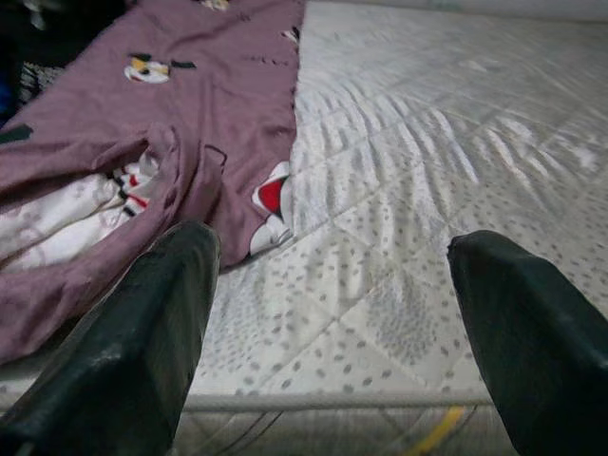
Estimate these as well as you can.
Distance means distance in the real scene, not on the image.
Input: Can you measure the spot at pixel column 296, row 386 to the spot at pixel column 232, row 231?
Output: Around 16.0 cm, point to point.
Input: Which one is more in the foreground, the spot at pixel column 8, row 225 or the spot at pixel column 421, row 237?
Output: The spot at pixel column 8, row 225 is closer to the camera.
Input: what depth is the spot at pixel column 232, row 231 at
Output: Close to 38.4 cm.
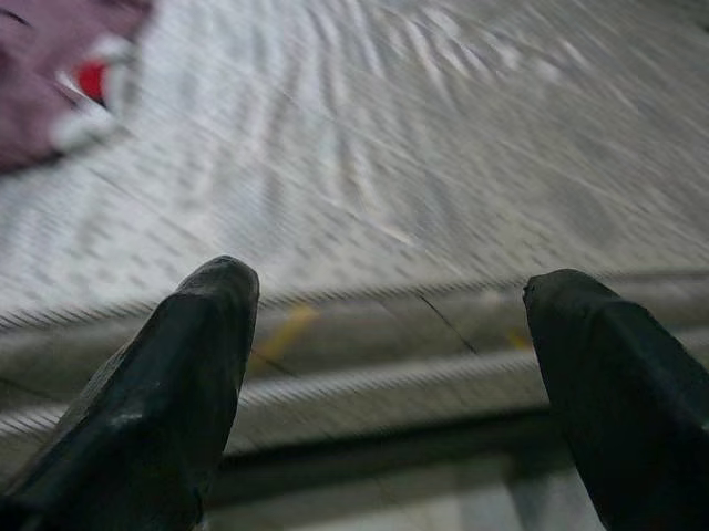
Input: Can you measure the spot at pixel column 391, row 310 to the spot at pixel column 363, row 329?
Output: Around 2.4 cm, point to point.
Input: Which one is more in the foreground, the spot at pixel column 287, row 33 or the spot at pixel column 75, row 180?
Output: The spot at pixel column 75, row 180 is closer to the camera.
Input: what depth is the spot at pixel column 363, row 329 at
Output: Close to 32.2 cm.
